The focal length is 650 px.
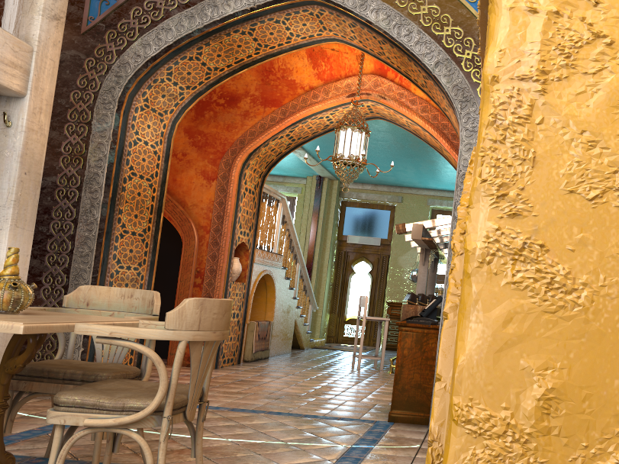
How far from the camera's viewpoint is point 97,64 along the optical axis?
7.89 meters

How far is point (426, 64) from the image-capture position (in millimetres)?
6863

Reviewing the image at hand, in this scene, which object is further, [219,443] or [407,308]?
[407,308]

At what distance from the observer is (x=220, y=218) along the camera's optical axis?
424 inches

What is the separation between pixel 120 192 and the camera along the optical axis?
7.86 meters

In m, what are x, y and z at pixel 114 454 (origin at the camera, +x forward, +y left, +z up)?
(5.05, 1.30, -1.58)

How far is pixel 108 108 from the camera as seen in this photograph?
302 inches

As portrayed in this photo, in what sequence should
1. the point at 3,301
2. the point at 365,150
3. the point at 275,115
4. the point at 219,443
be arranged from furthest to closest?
the point at 275,115 > the point at 365,150 > the point at 219,443 > the point at 3,301

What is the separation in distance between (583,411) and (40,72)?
5431 mm

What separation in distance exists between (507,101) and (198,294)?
1003cm

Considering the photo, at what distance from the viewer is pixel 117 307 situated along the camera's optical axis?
16.4 feet

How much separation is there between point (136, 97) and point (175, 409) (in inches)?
202

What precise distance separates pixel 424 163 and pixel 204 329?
38.7 feet

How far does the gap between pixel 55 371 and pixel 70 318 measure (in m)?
0.69

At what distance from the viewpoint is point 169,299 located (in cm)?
1172

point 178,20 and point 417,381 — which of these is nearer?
point 417,381

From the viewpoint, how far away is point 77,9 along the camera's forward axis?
8.02 meters

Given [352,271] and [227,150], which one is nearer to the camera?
[227,150]

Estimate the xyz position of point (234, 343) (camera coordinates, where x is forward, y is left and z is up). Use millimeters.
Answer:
(11273, 1148, -1821)

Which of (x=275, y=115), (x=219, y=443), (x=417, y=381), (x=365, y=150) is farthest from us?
(x=275, y=115)

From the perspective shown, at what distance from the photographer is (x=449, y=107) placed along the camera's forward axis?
715 cm

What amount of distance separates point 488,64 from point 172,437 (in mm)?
5208

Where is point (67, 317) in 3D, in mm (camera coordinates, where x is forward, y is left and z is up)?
(3852, 1206, -459)
